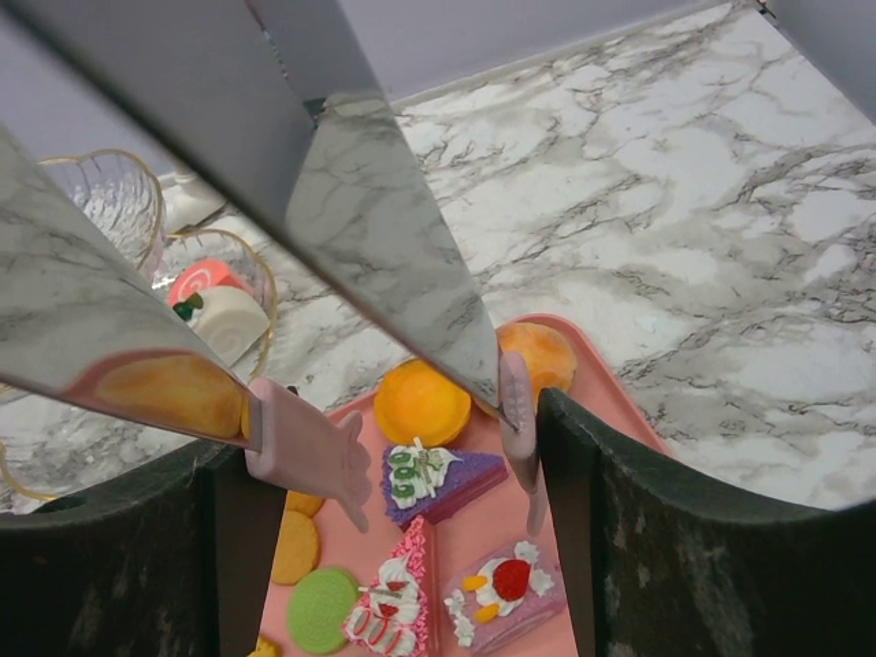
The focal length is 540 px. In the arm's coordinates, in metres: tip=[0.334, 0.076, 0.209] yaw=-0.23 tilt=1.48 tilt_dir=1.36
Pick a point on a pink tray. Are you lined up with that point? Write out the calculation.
Pink tray: pixel (490, 520)
Going straight down, the gripper lands at: (518, 554)
Offset right in the picture ≈ -0.015 m
Offset up in the picture ≈ 0.019 m
Picture right, in the arm's axes = (cos(yaw), sin(yaw)) = (cos(-0.23), sin(-0.23)) = (0.974, -0.228)
Picture up, in the arm's axes = (-sin(yaw), cos(yaw)) = (0.228, 0.974)
Move = offset right * picture right + offset up * picture up = -0.015 * (0.974, -0.228) + 0.019 * (0.228, 0.974) = (-0.010, 0.022) m
Goal = tip + move = (0.334, 0.076) + (-0.010, 0.022) = (0.324, 0.098) m
Length of the move = sqrt((-0.010)^2 + 0.022^2) = 0.024 m
Lined up (within 0.02 m)? 0.024 >= 0.02, so no
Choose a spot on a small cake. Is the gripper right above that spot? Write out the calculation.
Small cake: pixel (433, 482)
Going straight down, the gripper lands at: (518, 554)
Offset right in the picture ≈ -0.040 m
Offset up in the picture ≈ 0.033 m
Picture right, in the arm's axes = (cos(yaw), sin(yaw)) = (cos(-0.23), sin(-0.23)) = (0.974, -0.228)
Picture up, in the arm's axes = (-sin(yaw), cos(yaw)) = (0.228, 0.974)
Move = offset right * picture right + offset up * picture up = -0.040 * (0.974, -0.228) + 0.033 * (0.228, 0.974) = (-0.031, 0.041) m
Goal = tip + move = (0.334, 0.076) + (-0.031, 0.041) = (0.303, 0.117) m
Length of the move = sqrt((-0.031)^2 + 0.041^2) = 0.051 m
Lined up (within 0.02 m)? 0.051 >= 0.02, so no
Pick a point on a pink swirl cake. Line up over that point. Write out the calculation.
Pink swirl cake: pixel (393, 619)
Going straight down, the gripper lands at: (518, 554)
Offset right in the picture ≈ -0.061 m
Offset up in the picture ≈ -0.035 m
Picture right, in the arm's axes = (cos(yaw), sin(yaw)) = (cos(-0.23), sin(-0.23)) = (0.974, -0.228)
Picture up, in the arm's axes = (-sin(yaw), cos(yaw)) = (0.228, 0.974)
Move = offset right * picture right + offset up * picture up = -0.061 * (0.974, -0.228) + (-0.035) * (0.228, 0.974) = (-0.067, -0.020) m
Goal = tip + move = (0.334, 0.076) + (-0.067, -0.020) = (0.267, 0.056) m
Length of the move = sqrt((-0.067)^2 + (-0.020)^2) = 0.070 m
Lined up before the move (within 0.02 m)? 0.070 >= 0.02, so no
